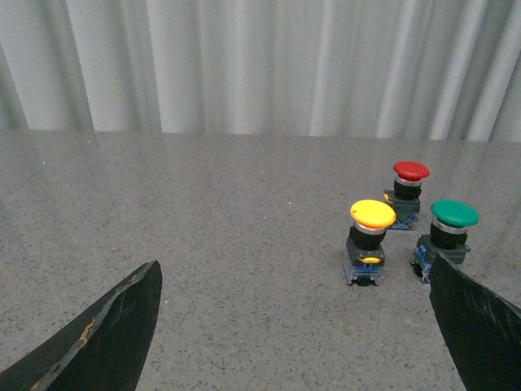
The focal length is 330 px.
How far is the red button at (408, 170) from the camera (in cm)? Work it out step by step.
Actual size ≈ 3.7 cm
Edges: (393, 169), (429, 173)
Apparent size = √((429 − 393)² + (173 − 169)²) = 36 px
Depth = focal length × actual size / apparent size = 330 × 3.7 / 36 = 33.9 cm
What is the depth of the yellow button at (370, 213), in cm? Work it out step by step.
Actual size ≈ 3.8 cm
Edges: (350, 211), (395, 217)
Apparent size = √((395 − 350)² + (217 − 211)²) = 45 px
Depth = focal length × actual size / apparent size = 330 × 3.8 / 45 = 27.9 cm
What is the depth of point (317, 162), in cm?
56.6
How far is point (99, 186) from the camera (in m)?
0.472
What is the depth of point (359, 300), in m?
0.288
